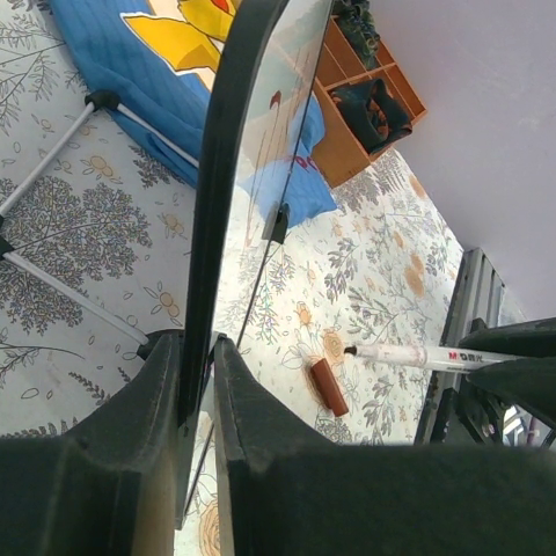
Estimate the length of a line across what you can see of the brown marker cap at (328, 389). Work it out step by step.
True size ≈ 4.2 cm
Opposite edges: (316, 362), (341, 416)
Apparent size = sqrt((341 - 316)^2 + (416 - 362)^2) = 60 px
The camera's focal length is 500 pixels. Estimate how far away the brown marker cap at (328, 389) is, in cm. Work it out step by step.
Distance from the camera = focal length * true size / apparent size = 500 * 4.2 / 60 = 35.0 cm
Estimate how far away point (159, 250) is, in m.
0.316
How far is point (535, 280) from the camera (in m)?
0.795
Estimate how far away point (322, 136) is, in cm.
49.8
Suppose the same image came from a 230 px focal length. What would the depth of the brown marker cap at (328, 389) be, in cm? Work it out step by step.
Distance from the camera = focal length * true size / apparent size = 230 * 4.2 / 60 = 16.1 cm
